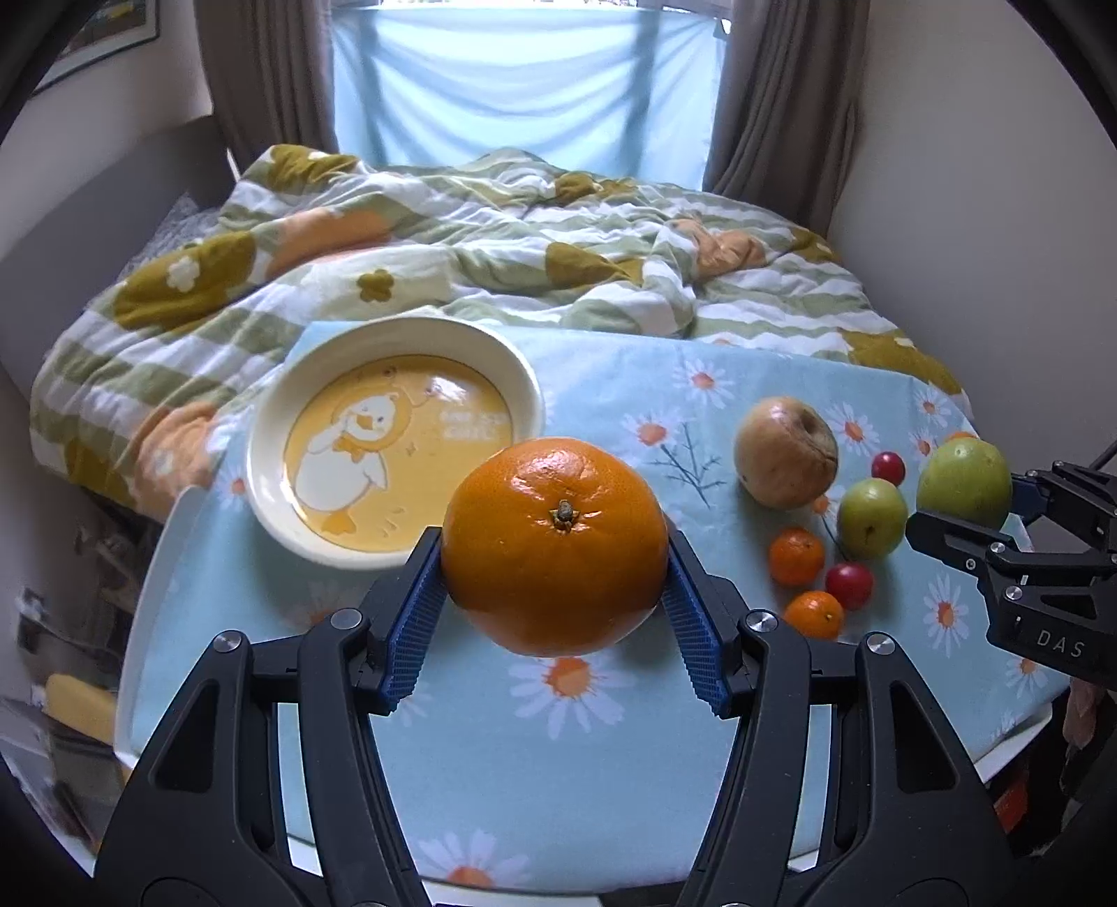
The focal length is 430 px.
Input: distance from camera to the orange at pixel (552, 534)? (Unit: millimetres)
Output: 88 millimetres
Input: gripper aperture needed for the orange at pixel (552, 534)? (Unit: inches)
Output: 2.1 inches
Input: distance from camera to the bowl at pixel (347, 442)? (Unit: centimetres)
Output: 26.6 centimetres
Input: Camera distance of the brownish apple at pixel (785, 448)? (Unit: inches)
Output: 8.6 inches
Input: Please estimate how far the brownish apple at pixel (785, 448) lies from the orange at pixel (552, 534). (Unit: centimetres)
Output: 18.6 centimetres
